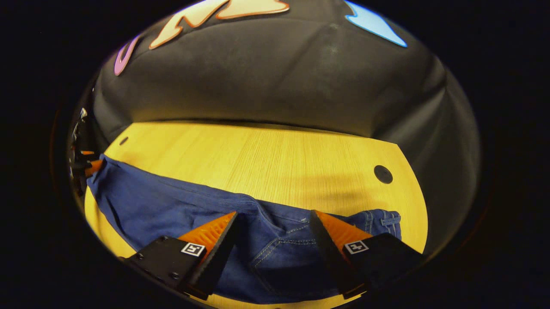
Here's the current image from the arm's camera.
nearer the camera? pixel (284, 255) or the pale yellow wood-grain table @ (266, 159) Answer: Pixel (284, 255).
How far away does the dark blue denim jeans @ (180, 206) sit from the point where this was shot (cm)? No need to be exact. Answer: Approximately 17 cm.
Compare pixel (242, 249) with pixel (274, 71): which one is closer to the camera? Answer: Pixel (242, 249).
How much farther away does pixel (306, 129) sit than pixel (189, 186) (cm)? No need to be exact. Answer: Approximately 16 cm.
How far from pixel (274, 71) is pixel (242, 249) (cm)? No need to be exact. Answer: Approximately 36 cm.
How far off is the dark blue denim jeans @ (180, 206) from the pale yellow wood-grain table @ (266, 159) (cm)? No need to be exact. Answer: Approximately 19 cm.
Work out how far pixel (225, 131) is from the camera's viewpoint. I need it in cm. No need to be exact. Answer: Approximately 34 cm.
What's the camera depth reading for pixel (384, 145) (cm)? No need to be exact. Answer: Approximately 35 cm.
